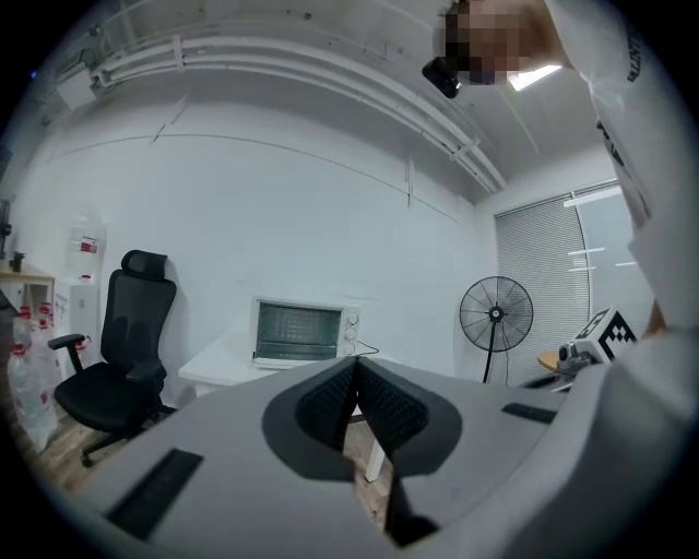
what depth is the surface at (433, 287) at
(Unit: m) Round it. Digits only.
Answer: 1.5
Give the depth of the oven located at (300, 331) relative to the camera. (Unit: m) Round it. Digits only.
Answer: 0.8
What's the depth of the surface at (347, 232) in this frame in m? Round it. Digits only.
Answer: 1.2
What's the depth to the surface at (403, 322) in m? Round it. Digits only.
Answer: 1.4
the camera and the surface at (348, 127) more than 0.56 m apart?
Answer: Yes.
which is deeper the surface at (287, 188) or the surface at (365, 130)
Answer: surface at (365, 130)
